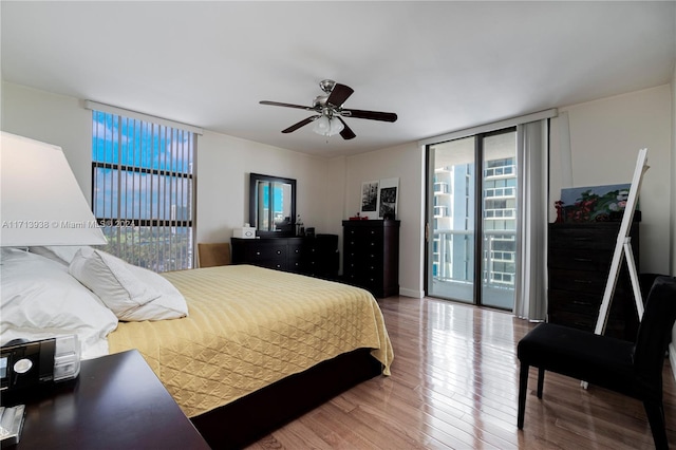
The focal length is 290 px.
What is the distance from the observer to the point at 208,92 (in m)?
3.02

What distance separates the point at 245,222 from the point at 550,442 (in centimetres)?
431

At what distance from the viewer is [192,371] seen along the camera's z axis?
1.26m

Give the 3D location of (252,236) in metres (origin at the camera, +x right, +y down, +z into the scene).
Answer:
(-1.30, 0.17, 4.46)

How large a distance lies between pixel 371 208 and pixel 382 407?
379 cm

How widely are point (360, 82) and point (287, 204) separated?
291 cm

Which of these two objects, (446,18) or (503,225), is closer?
(446,18)

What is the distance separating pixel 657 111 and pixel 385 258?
3381 millimetres

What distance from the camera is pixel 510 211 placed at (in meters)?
3.95

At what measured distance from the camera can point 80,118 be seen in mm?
3246

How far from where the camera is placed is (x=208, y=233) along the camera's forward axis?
14.1 feet

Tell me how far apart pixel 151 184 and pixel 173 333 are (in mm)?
3195

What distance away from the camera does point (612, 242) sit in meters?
2.70

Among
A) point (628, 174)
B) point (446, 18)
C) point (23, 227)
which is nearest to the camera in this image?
point (23, 227)

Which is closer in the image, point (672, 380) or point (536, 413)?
point (536, 413)

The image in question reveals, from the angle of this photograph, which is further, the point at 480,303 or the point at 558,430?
the point at 480,303

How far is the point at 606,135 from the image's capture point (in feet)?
10.2

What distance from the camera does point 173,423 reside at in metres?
0.63

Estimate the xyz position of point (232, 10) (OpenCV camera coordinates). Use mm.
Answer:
(-669, -1368, 1859)

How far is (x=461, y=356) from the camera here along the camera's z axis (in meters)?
2.52

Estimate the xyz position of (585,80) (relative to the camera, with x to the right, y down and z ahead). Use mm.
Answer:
(2301, -1339, 2715)

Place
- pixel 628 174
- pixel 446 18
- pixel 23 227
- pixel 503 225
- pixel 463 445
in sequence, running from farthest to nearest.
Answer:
pixel 503 225
pixel 628 174
pixel 446 18
pixel 463 445
pixel 23 227

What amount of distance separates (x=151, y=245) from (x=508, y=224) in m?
4.75
